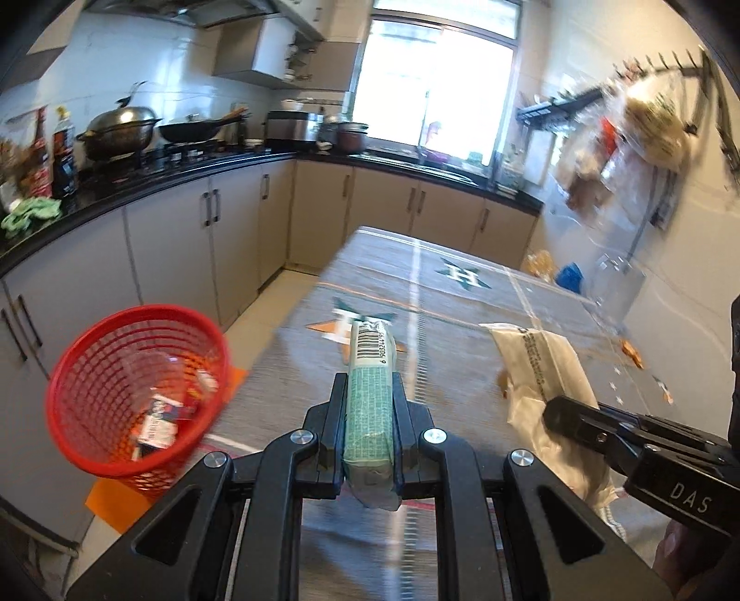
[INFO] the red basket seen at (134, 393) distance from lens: 0.228 meters
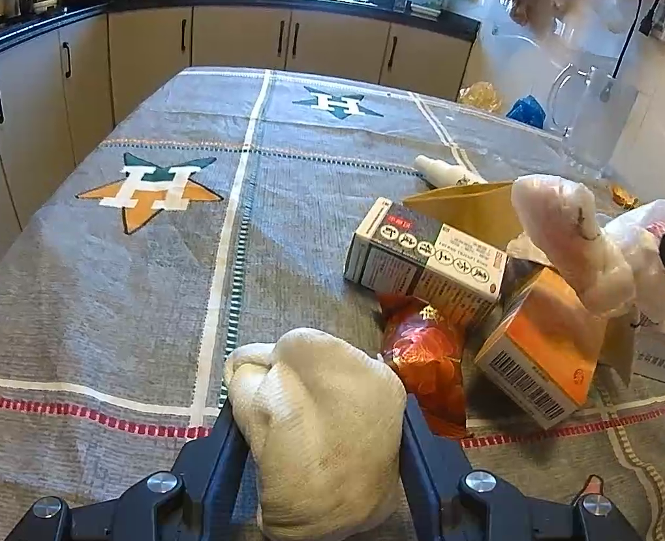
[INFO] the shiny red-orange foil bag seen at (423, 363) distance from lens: 0.145 meters
